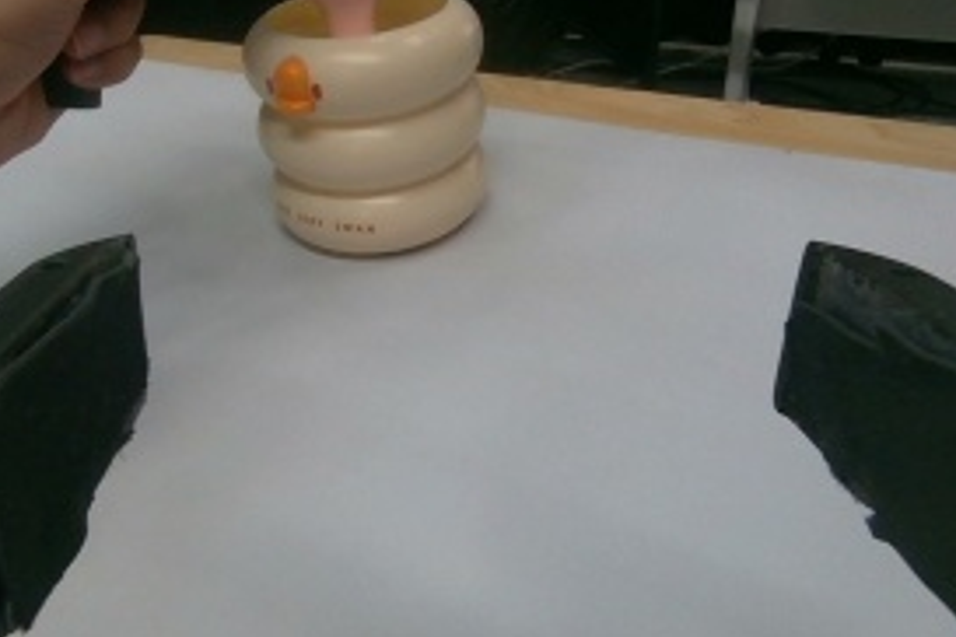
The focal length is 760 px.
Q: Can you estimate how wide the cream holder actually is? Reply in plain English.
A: About 0.098 m, judging by the image.
